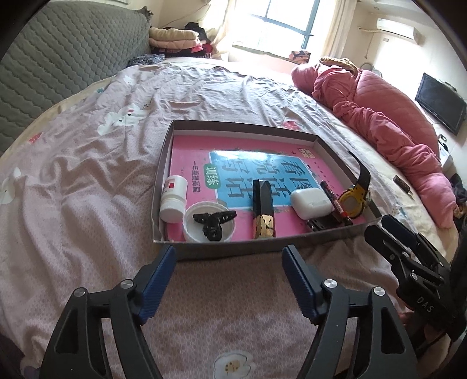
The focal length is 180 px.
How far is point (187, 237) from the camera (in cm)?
15.0
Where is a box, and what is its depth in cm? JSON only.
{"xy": [210, 250], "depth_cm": 14.6}
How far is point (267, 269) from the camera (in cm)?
16.6
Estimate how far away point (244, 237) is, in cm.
18.1
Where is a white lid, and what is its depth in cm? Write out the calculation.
Position in the image: (171, 212)
Opposite edges: (159, 210), (185, 210)
Size in the image = 185 - 159 = 26 px
Real size: about 2.4 cm
Depth = focal length * real size / size in the image = 180 * 2.4 / 26 = 16.6 cm
